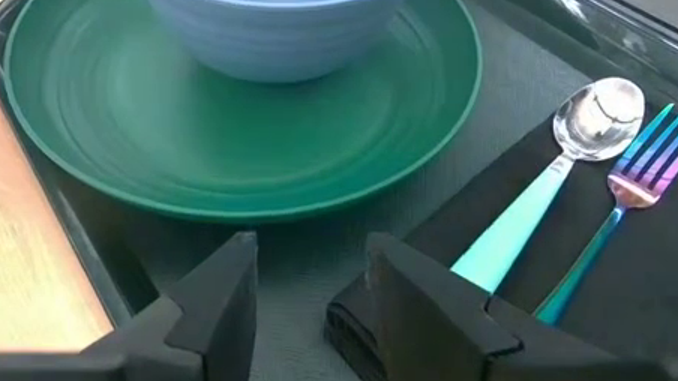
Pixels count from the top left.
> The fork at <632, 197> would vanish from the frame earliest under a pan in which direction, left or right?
Left.
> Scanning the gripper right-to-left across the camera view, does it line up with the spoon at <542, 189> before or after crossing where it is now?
Before.
